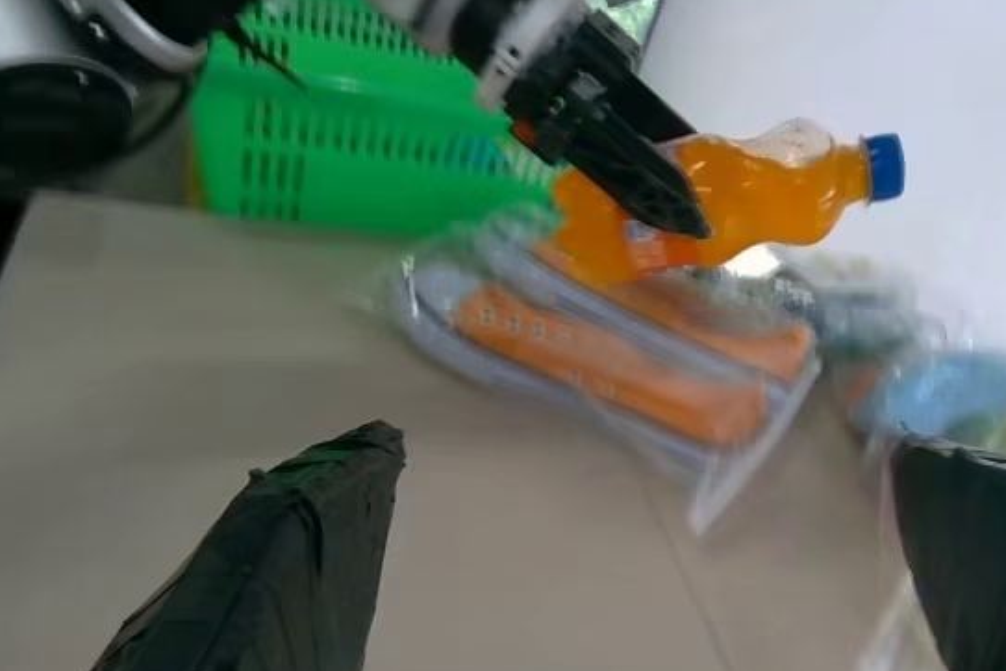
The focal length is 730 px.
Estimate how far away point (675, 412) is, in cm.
48.6
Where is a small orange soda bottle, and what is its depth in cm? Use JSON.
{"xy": [782, 186], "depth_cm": 34.4}
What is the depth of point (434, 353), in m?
0.487
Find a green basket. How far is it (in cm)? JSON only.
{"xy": [386, 147], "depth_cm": 56.3}
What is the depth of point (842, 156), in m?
0.350
